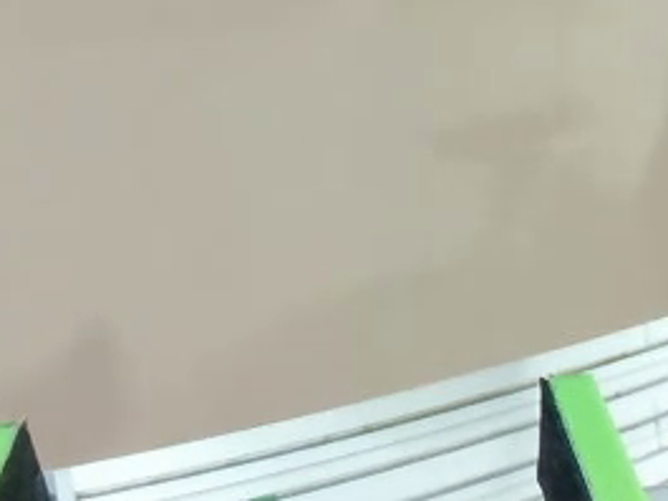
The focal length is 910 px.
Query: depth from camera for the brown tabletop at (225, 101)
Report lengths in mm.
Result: 470mm
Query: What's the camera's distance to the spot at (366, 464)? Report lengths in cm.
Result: 64.6cm
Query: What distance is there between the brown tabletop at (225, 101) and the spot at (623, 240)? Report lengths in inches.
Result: 10.6in
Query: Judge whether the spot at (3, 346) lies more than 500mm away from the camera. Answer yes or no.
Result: No
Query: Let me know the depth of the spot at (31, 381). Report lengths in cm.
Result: 42.6cm
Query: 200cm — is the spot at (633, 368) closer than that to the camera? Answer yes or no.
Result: Yes
